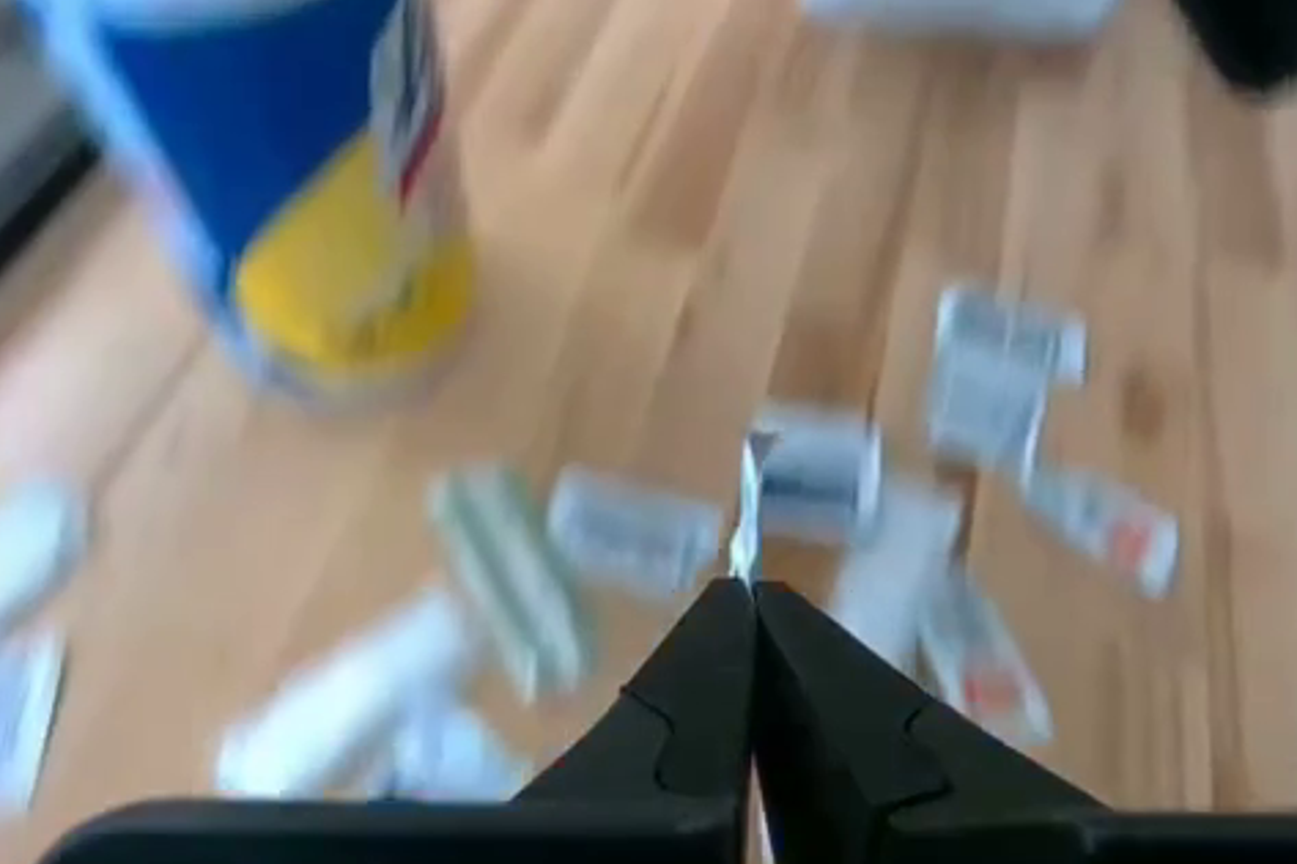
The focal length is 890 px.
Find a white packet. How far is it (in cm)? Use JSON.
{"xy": [1109, 525], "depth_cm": 34.1}
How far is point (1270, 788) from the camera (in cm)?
29.5
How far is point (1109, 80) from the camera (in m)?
0.480
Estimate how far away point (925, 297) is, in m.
0.395
